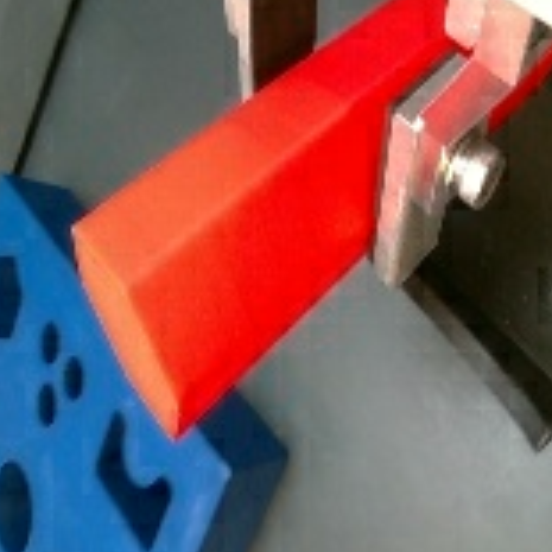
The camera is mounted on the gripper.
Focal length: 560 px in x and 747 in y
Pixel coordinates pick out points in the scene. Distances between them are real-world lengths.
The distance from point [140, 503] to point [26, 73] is 25.6 centimetres.
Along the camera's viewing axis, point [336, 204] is 13.5 centimetres out.
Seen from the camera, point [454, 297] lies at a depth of 20.7 centimetres.
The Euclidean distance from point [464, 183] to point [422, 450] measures 15.2 centimetres.
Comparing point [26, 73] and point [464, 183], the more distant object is point [26, 73].
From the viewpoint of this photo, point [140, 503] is 29.4 centimetres away.
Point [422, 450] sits 24.6 centimetres from the camera.
